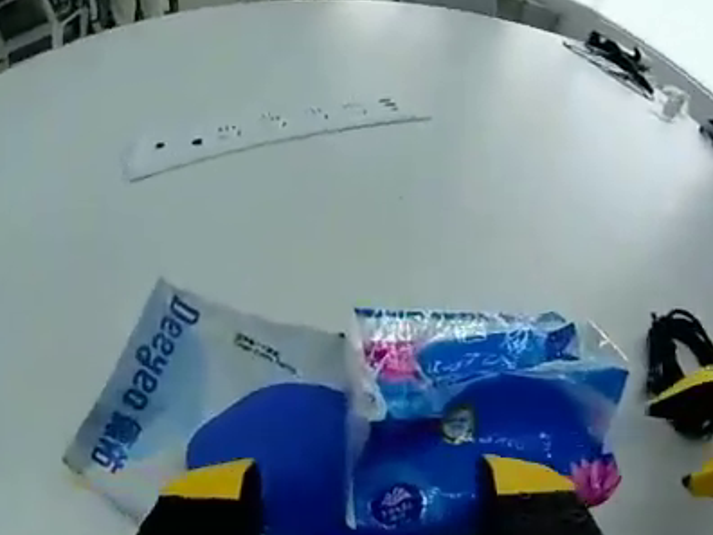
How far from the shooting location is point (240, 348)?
0.170m

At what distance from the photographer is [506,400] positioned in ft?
0.476

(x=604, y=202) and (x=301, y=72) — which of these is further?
(x=301, y=72)

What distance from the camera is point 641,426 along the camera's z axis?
0.598 feet

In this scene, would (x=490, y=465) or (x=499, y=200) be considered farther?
(x=499, y=200)

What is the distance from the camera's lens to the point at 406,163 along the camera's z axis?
308mm

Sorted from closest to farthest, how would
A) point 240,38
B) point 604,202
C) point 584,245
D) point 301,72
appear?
point 584,245, point 604,202, point 301,72, point 240,38

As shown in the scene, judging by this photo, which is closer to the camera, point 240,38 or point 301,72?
point 301,72

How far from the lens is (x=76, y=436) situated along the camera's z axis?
0.388ft

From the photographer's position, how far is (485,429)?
0.141 metres

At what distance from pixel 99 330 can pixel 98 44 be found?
2.058 feet

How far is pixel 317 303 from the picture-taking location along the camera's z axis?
20.8 cm

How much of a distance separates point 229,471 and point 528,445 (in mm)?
120

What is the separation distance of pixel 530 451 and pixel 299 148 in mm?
269

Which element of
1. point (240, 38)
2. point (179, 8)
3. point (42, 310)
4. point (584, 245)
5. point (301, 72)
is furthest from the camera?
point (179, 8)

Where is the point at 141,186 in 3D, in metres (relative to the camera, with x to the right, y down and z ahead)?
(-0.162, -0.064, 0.250)

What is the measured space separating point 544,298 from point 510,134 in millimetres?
233

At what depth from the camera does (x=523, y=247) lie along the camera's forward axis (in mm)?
266

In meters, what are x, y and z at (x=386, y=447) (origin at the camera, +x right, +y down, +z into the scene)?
(0.011, 0.069, 0.135)

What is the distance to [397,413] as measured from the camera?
0.434ft

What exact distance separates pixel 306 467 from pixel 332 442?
16 mm

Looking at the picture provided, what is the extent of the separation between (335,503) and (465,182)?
0.855ft

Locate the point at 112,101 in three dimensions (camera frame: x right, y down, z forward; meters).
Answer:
(-0.274, -0.191, 0.333)
